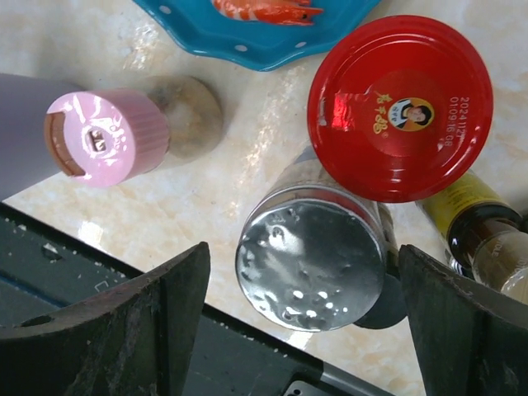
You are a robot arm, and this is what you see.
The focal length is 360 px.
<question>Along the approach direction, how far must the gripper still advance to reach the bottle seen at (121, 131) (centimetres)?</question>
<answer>5.1 centimetres.</answer>
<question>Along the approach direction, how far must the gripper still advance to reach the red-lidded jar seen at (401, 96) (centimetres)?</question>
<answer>2.6 centimetres.</answer>
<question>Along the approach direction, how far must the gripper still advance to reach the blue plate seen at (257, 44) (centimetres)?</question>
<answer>15.2 centimetres.</answer>
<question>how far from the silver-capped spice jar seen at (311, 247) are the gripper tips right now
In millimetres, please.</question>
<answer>The silver-capped spice jar seen at (311, 247) is 21 millimetres away.</answer>
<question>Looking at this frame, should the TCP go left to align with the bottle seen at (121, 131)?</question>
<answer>Yes</answer>
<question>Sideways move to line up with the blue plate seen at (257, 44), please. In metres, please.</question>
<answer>0.032 metres left, approximately.</answer>
